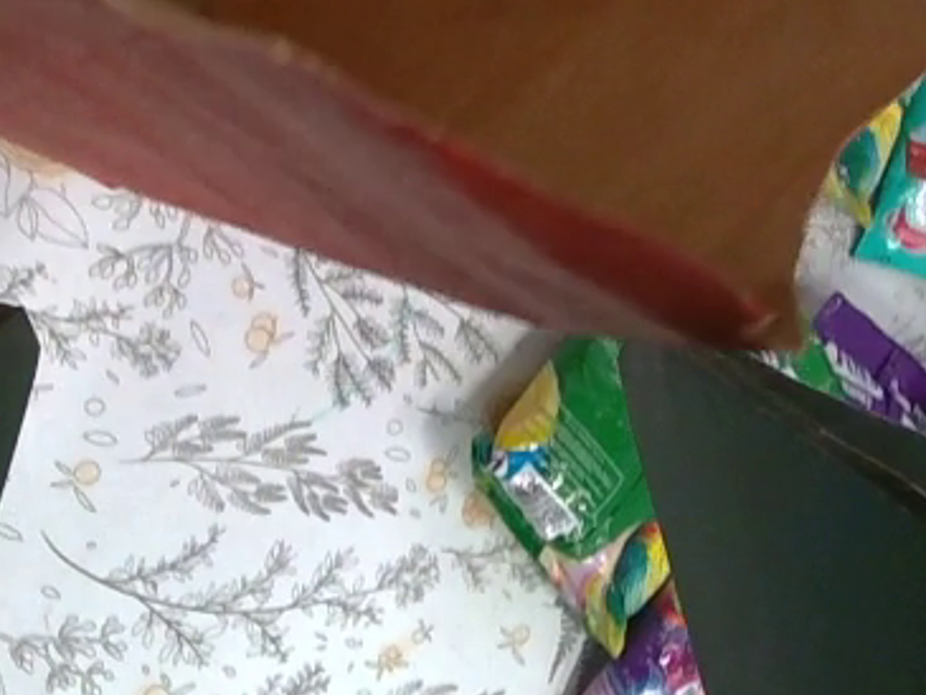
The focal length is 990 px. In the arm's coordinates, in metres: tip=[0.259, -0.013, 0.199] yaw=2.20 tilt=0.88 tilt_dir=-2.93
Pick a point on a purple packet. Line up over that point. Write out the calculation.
Purple packet: pixel (881, 376)
Going straight down, the gripper lands at: (69, 209)
Gap right in the picture ~ 0.385 m
Gap up in the picture ~ -0.096 m
Picture right, in the arm's axes = (cos(yaw), sin(yaw)) = (cos(2.20), sin(2.20)) = (-0.589, 0.808)
Picture up, in the arm's axes = (-sin(yaw), cos(yaw)) = (-0.808, -0.589)
Move = gap right * picture right + gap up * picture up = 0.385 * (-0.589, 0.808) + (-0.096) * (-0.808, -0.589) = (-0.149, 0.368) m
Goal = tip + move = (0.259, -0.013) + (-0.149, 0.368) = (0.110, 0.355) m
Distance to move = sqrt((-0.149)**2 + 0.368**2) = 0.397 m
Already lined up (within 0.02 m)? 0.397 >= 0.02, so no
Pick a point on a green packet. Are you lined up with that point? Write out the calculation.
Green packet: pixel (559, 467)
Going straight down, the gripper lands at: (69, 209)
Gap right in the picture ~ 0.173 m
Gap up in the picture ~ -0.102 m
Picture right, in the arm's axes = (cos(yaw), sin(yaw)) = (cos(2.20), sin(2.20)) = (-0.589, 0.808)
Picture up, in the arm's axes = (-sin(yaw), cos(yaw)) = (-0.808, -0.589)
Move = gap right * picture right + gap up * picture up = 0.173 * (-0.589, 0.808) + (-0.102) * (-0.808, -0.589) = (-0.019, 0.200) m
Goal = tip + move = (0.259, -0.013) + (-0.019, 0.200) = (0.240, 0.187) m
Distance to move = sqrt((-0.019)**2 + 0.200**2) = 0.201 m
Lined up (within 0.02 m)? 0.201 >= 0.02, so no
